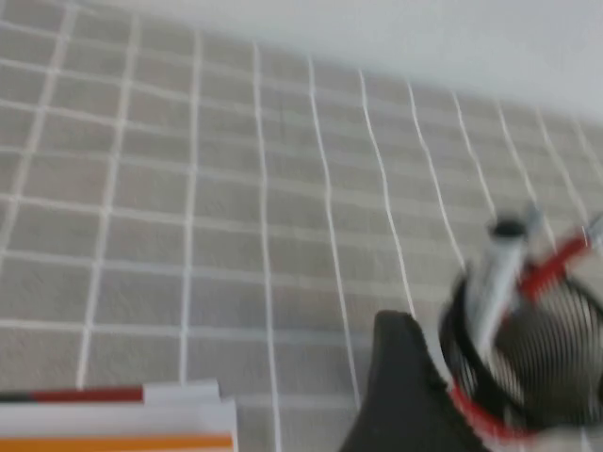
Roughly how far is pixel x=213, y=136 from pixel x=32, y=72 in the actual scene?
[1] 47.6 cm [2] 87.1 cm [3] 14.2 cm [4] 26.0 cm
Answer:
3
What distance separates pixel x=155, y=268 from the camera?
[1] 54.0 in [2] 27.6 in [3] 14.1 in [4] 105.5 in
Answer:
3
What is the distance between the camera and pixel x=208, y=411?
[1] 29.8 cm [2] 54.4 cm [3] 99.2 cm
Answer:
1
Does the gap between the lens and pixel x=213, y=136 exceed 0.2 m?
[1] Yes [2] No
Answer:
1
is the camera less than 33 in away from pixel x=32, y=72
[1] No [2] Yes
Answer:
2
